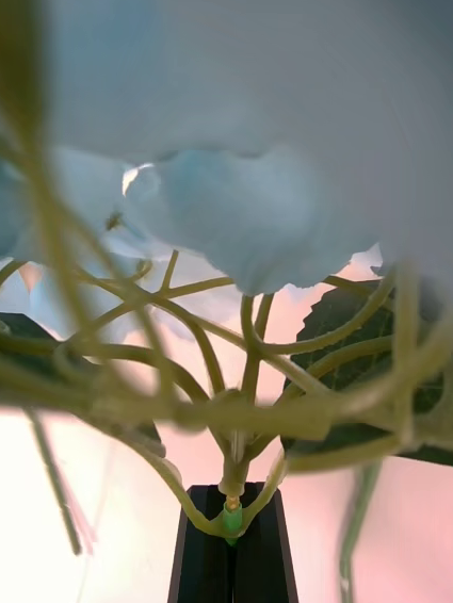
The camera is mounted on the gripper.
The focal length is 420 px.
[INFO] the surface at (39, 552) compared to the surface at (383, 498), nearer: The surface at (383, 498)
[INFO] depth at the surface at (179, 354): 8.9 inches
[INFO] the surface at (340, 541) camera distance: 8.3 inches
